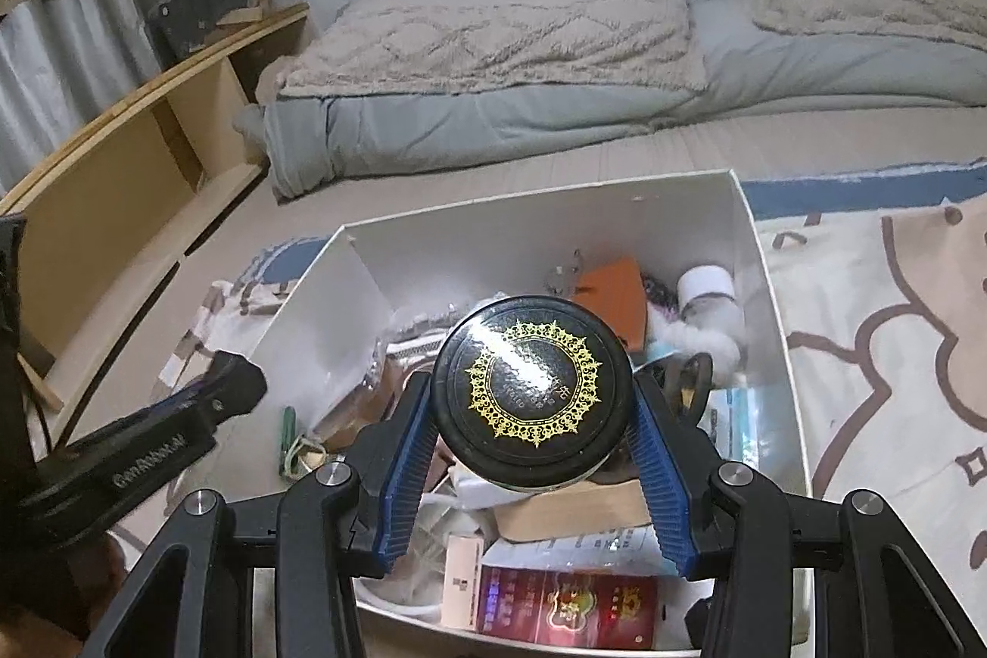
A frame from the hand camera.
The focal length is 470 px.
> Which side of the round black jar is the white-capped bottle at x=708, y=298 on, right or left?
right
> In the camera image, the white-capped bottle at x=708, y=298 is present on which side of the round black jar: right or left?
right
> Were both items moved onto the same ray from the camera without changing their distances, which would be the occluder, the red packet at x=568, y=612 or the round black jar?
the round black jar
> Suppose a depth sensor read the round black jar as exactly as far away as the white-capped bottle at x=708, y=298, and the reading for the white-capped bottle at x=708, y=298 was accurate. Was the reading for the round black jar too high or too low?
too high
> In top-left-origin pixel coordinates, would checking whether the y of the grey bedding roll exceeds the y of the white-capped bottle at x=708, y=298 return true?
no
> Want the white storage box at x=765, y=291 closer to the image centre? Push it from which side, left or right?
right
